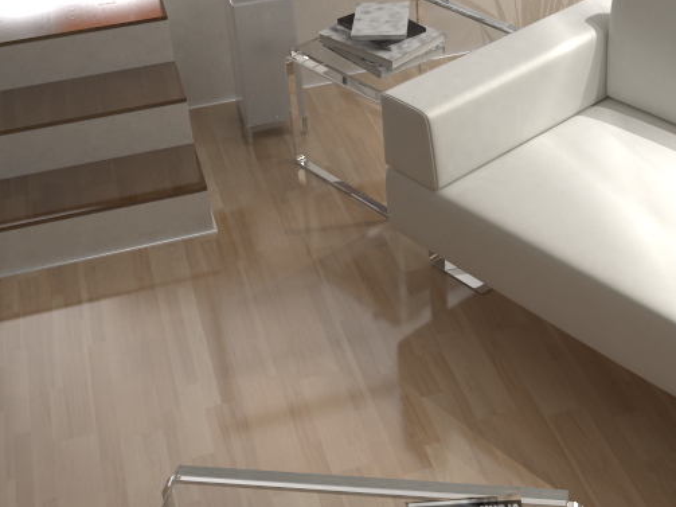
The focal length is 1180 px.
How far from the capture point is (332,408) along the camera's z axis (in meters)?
2.74

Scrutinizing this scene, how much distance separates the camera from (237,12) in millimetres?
3464

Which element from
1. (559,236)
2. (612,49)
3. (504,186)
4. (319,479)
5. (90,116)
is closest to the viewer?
(319,479)

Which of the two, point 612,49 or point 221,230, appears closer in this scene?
point 612,49

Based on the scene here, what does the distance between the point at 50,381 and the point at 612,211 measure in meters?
1.38

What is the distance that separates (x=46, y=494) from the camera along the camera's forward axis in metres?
2.61

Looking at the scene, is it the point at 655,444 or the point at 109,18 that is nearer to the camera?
the point at 655,444

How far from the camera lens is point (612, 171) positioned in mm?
2710

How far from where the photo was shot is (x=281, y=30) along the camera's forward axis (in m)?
3.53

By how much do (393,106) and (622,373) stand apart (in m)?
0.82

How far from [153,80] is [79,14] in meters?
0.31

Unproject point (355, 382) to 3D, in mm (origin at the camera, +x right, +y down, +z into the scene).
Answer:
(43, 298, 2802)

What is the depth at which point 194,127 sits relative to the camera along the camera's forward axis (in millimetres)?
3848

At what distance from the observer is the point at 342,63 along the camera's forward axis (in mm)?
3264

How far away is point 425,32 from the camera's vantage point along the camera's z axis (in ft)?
10.7

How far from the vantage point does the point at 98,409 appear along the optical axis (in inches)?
111

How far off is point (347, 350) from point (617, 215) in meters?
0.75

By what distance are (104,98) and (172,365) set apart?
91 centimetres

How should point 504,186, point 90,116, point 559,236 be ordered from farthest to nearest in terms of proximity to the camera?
point 90,116, point 504,186, point 559,236

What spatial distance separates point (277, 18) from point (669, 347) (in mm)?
1699

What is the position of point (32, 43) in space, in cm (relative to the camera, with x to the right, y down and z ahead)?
(-88, -61, 344)

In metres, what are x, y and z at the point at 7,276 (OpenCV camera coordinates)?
(-0.88, 0.06, 3.26)

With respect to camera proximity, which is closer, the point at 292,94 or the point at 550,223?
the point at 550,223
